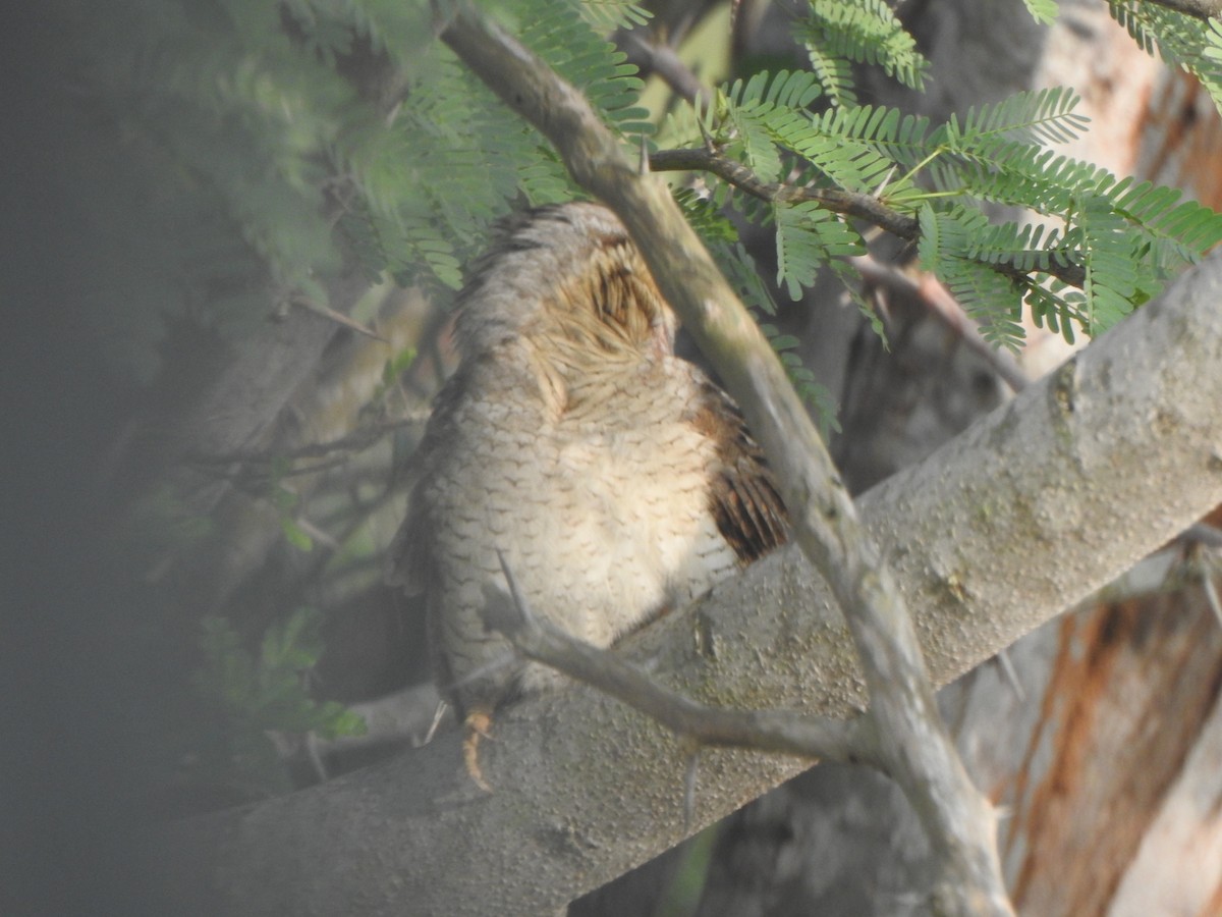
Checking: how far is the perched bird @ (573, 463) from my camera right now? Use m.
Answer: 0.437 m
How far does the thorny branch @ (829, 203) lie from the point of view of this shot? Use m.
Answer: 0.366 m
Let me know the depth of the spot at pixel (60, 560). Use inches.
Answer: 9.3 in
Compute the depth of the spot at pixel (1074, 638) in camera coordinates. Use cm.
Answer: 56.5 cm
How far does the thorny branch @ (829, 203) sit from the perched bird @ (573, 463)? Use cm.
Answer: 10.2 cm
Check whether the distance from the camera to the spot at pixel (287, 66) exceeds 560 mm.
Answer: nope
